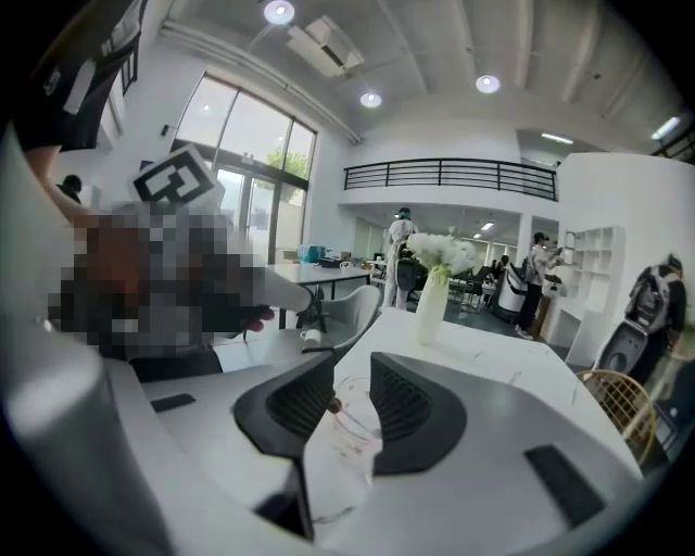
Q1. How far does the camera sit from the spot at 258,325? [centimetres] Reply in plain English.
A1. Along the camera's viewing axis, the spot at 258,325 is 15.7 centimetres out.

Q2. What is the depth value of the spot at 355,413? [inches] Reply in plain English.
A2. Looking through the camera, the spot at 355,413 is about 7.9 inches away.

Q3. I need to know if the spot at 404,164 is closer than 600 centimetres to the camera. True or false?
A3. True

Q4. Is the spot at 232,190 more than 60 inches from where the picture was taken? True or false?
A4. True

